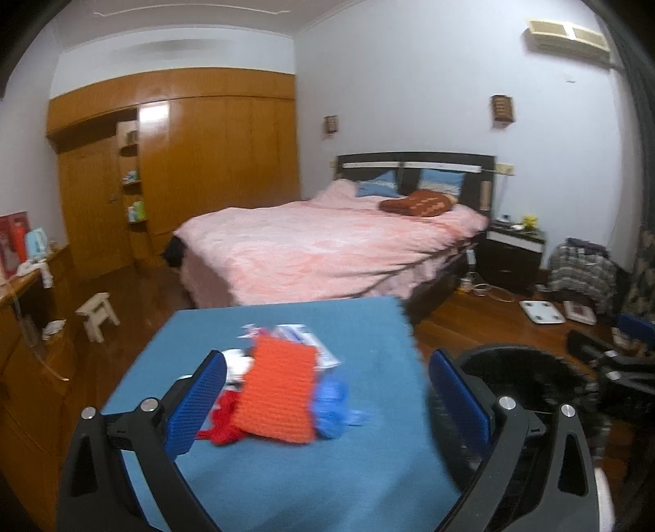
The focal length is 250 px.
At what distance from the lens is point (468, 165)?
1785 millimetres

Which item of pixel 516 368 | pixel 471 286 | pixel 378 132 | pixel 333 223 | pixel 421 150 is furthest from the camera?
pixel 378 132

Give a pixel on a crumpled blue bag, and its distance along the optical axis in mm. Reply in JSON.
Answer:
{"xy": [333, 400], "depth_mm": 289}

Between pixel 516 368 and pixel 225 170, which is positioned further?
pixel 225 170

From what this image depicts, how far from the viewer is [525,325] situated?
1160 mm

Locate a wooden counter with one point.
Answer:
[24, 286]

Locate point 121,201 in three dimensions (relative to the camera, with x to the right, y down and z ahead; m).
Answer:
(-2.687, -1.006, 2.341)

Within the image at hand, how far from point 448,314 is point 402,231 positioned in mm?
607

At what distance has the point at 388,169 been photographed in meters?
2.419

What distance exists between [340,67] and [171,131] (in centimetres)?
224.7

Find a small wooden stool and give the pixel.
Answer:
(96, 314)

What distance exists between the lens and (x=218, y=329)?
1.699ft

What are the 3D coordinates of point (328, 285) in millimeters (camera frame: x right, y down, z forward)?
(3, 23, 824)

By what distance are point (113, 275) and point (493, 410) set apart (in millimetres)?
3706

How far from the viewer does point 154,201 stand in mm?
2346

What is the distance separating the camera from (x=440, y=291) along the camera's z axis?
1.407 metres

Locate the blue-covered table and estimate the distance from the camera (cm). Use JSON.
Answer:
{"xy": [369, 327], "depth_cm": 50.9}

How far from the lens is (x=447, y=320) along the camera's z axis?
1334 millimetres

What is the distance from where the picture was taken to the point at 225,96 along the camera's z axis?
7.957ft

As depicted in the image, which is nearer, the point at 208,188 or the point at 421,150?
the point at 421,150

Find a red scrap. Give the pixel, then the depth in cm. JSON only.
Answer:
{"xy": [222, 421], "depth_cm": 27.1}

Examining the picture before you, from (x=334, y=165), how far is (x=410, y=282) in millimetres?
2420
